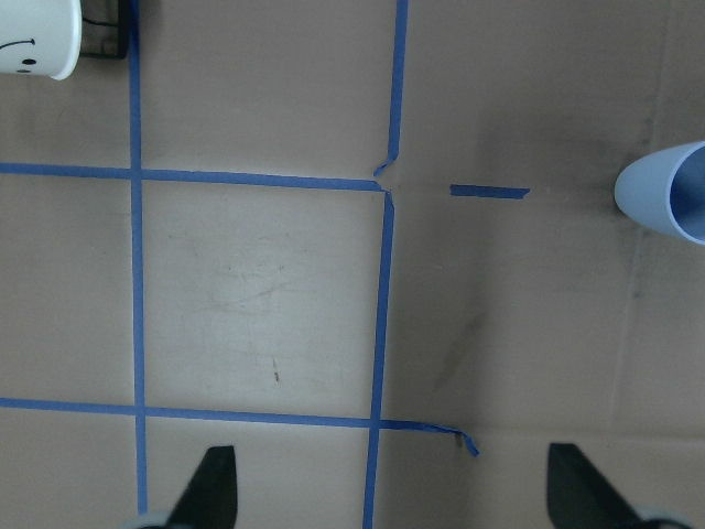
With the gripper as reference, the cup at (40, 30) sits to the left.
On the wrist cam picture, the cup at (40, 30) is away from where the fingers aim, vertically, by 19.8 cm up.
The picture puts the cup at (40, 30) at a depth of 34.5 cm.
